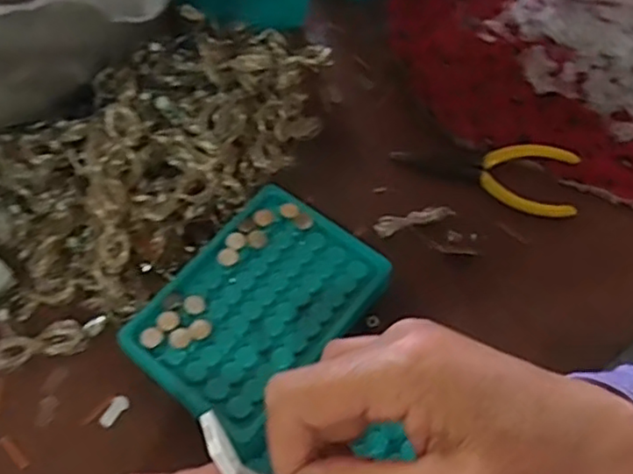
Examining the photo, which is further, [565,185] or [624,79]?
[624,79]

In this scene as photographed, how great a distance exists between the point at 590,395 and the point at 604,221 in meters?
0.23

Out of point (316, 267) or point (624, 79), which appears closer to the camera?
point (316, 267)

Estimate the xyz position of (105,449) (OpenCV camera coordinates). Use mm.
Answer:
(-115, 116, 345)

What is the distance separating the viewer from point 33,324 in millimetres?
371

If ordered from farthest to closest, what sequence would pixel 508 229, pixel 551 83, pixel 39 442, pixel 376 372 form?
pixel 551 83
pixel 508 229
pixel 39 442
pixel 376 372

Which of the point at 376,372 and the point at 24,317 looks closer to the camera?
the point at 376,372

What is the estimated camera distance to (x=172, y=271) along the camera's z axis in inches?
15.46

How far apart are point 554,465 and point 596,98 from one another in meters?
0.34

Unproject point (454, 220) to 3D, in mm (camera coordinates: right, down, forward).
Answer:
(88, -11, 405)

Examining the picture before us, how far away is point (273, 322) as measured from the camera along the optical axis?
35.6cm

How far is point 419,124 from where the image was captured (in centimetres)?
45.0

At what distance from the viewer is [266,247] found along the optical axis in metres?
0.38

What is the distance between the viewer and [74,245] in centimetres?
37.9

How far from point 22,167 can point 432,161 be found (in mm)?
267

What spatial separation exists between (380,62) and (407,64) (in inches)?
0.83

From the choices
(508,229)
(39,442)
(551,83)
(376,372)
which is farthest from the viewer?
(551,83)

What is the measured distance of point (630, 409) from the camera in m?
0.23

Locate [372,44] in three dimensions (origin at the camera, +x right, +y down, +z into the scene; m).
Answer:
(0.044, -0.151, 0.498)

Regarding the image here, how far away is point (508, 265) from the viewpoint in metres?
0.40

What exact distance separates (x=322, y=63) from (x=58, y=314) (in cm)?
25.8

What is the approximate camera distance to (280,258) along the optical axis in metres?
0.38

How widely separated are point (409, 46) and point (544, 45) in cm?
10.4
